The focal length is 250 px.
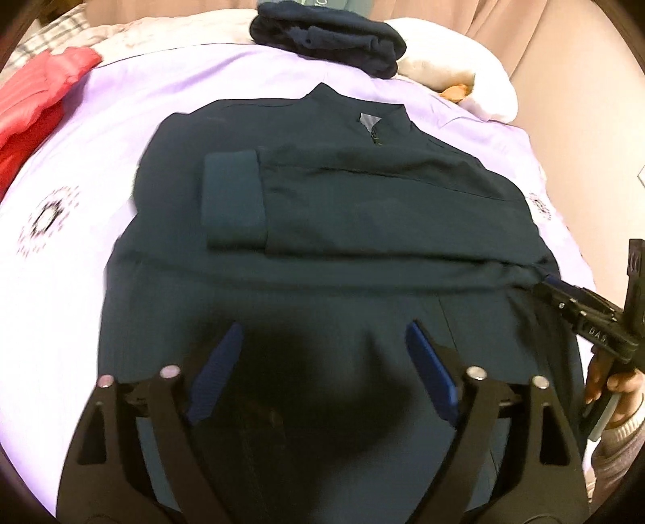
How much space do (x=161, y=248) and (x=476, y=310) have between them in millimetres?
274

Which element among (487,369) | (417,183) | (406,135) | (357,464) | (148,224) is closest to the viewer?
(357,464)

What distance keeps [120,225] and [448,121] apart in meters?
0.602

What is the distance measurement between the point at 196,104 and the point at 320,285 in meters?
0.335

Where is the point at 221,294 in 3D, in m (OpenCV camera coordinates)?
(-0.067, 0.025, 0.153)

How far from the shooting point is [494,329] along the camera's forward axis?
19.4 centimetres

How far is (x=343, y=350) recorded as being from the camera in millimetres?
154

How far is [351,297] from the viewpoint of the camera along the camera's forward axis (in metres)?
0.176

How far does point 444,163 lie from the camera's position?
0.878 ft

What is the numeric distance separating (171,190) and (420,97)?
1.654 feet

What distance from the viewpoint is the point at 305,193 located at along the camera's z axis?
7.57 inches

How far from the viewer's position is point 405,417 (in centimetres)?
13.6

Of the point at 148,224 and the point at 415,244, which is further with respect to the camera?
the point at 415,244

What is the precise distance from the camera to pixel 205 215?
6.00 inches

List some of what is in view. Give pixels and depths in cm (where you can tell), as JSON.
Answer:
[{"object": "dark teal pullover", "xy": [322, 210], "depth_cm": 19.0}, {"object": "folded navy garment", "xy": [326, 36]}]

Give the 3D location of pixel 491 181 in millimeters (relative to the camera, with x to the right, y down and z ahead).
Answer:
(255, -114, 298)

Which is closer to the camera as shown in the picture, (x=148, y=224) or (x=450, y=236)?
(x=148, y=224)

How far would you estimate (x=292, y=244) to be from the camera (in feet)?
0.553
